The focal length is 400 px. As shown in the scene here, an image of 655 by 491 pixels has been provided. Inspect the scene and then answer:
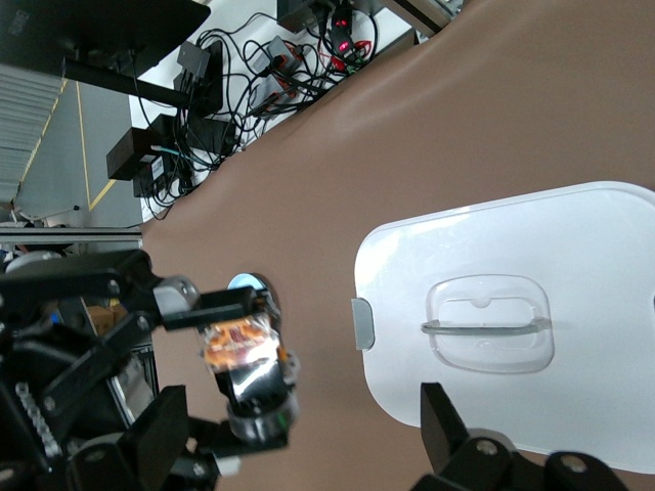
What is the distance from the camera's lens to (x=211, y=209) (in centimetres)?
102.7

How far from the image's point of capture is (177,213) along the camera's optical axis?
1.156 metres

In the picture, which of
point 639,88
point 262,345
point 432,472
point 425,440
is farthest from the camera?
point 432,472

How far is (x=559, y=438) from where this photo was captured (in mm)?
355

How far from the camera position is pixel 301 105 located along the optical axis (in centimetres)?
78.6

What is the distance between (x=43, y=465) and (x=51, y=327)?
0.235ft

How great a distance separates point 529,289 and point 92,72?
3.211 feet

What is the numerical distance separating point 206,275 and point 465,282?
794 millimetres

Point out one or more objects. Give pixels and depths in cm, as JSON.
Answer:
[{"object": "snack package", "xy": [241, 353], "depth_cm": 21.1}]

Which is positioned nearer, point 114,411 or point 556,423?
point 114,411

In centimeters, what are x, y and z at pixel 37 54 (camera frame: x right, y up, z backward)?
(-62.2, 40.9, -83.5)

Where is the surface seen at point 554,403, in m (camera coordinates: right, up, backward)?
(0.203, -0.142, -0.356)

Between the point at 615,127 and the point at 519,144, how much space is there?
10.3 cm

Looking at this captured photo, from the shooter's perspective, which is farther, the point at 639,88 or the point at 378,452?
the point at 378,452

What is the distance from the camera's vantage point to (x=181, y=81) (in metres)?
1.072

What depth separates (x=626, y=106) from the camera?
436 mm

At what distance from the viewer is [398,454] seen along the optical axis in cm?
64.3

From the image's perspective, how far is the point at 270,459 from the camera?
873mm
